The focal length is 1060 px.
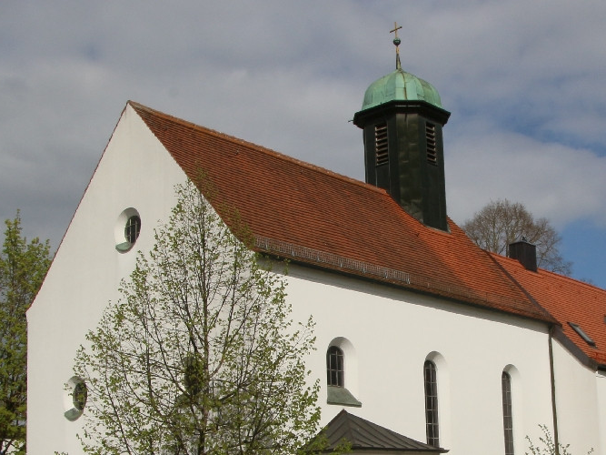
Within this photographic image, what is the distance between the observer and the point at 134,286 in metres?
17.1

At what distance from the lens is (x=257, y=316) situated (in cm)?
1420

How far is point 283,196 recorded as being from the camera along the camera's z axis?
66.1 feet

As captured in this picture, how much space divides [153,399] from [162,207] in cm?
458

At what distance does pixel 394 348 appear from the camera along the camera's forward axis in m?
19.1

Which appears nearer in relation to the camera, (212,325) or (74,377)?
(212,325)

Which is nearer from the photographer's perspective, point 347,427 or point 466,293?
point 347,427

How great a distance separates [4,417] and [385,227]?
29.9ft

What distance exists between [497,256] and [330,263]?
1067cm

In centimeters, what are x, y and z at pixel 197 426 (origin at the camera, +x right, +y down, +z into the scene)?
(-129, 245, 1343)

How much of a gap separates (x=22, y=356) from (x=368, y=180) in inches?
346

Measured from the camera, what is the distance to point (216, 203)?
16.1 meters

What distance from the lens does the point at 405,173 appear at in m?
25.0

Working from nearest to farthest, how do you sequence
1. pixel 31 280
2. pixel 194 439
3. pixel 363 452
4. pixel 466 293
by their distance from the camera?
pixel 194 439 < pixel 363 452 < pixel 466 293 < pixel 31 280

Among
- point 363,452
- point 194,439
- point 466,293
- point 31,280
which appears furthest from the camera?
point 31,280

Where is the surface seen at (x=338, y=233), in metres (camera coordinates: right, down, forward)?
(0.66, 0.11, 19.91)

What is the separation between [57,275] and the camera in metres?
19.6

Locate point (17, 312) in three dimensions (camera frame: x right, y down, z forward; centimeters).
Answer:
(-627, 188, 2459)

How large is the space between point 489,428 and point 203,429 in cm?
920

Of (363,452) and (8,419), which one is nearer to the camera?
(363,452)

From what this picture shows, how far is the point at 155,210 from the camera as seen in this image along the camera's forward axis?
18077 mm

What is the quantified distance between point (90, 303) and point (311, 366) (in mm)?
4156

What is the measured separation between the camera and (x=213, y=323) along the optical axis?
14.1 m
